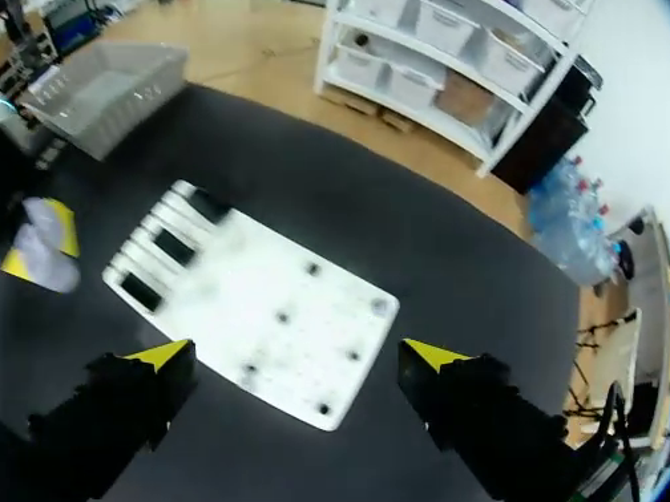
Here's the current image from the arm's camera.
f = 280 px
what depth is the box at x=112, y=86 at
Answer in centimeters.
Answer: Roughly 37.0 cm from the viewpoint.
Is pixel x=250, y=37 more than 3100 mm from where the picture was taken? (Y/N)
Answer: N
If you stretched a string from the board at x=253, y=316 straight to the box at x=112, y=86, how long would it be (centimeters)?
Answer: Best guess: 56.7 cm.
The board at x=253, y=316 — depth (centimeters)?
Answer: Estimated at 26.4 cm.
